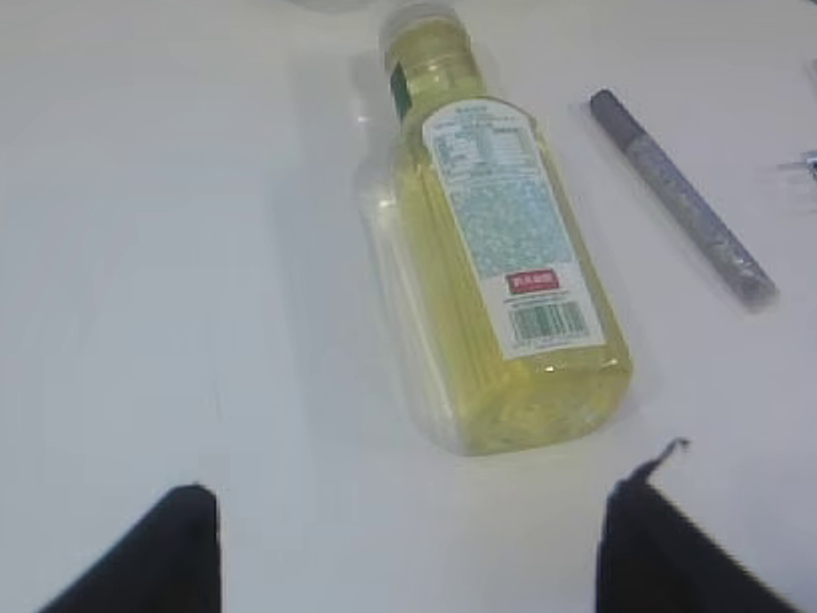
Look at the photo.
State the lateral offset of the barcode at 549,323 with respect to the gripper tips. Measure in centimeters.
Right: 5.0 centimeters

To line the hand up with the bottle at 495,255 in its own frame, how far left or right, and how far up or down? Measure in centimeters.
Right: 3.3 centimeters, down: 4.2 centimeters

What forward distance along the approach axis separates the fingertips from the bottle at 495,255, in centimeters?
23.4 centimeters

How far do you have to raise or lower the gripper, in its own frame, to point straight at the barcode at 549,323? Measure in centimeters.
Down: 5.9 centimeters

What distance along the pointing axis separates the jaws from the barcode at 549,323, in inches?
8.3 inches

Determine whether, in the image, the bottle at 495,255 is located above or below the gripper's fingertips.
Above

